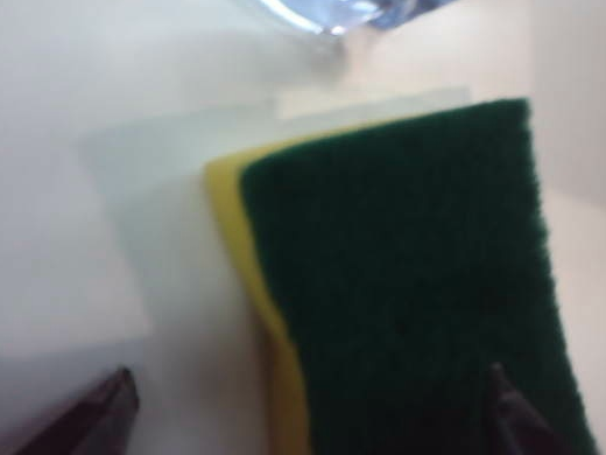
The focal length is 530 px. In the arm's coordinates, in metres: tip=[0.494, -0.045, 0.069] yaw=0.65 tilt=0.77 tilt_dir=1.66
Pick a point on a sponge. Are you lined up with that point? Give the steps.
Sponge: at (386, 244)
Where the gripper would land, going straight down: (304, 386)
Offset right in the picture ≈ 0.014 m
Offset up in the picture ≈ 0.026 m
Picture right, in the arm's axes = (cos(yaw), sin(yaw)) = (cos(0.65), sin(0.65)) = (0.796, 0.605)
Picture up, in the arm's axes = (-sin(yaw), cos(yaw)) = (-0.605, 0.796)
Move = offset right × picture right + offset up × picture up = 0.014 × (0.796, 0.605) + 0.026 × (-0.605, 0.796) = (-0.005, 0.029) m
Target = tip + move = (0.494, -0.045) + (-0.005, 0.029) = (0.489, -0.016) m
Length of the move = √((-0.005)² + 0.029²) = 0.029 m
Lined up (within 0.02 m)? 0.029 ≥ 0.02, so no
